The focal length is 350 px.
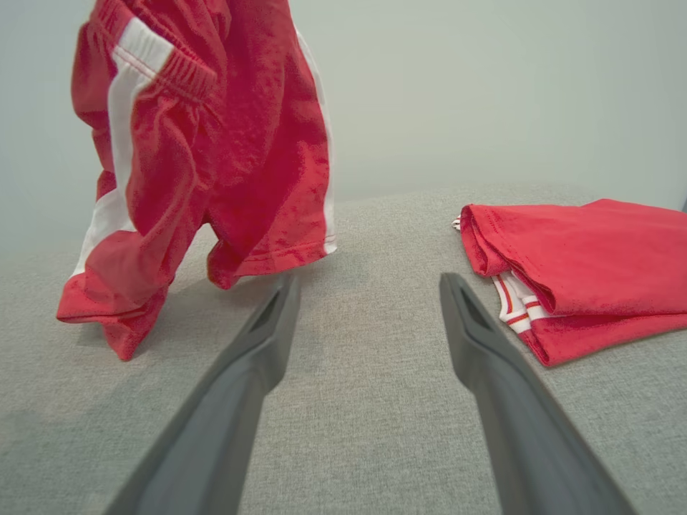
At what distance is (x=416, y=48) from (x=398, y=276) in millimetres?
548

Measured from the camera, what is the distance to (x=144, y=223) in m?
0.212

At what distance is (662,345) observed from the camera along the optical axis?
0.226 m

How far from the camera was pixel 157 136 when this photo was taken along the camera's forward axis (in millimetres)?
188

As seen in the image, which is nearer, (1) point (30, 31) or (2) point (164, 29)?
(2) point (164, 29)

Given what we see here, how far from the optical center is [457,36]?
65.2 centimetres

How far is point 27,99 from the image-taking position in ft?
2.318

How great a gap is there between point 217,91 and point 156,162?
0.055 metres

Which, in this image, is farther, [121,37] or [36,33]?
[36,33]

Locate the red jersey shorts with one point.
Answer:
(199, 142)

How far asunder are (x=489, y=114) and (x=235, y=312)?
2.210 ft

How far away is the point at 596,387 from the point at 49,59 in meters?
0.970

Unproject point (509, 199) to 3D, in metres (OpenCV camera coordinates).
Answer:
(0.210, -0.074, 0.440)

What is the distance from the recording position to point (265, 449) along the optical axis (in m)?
0.209

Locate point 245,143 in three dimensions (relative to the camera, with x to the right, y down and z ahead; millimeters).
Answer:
(-66, -77, 242)

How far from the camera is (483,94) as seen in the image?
0.703 meters

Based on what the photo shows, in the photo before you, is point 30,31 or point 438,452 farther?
point 30,31

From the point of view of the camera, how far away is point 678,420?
0.186 metres
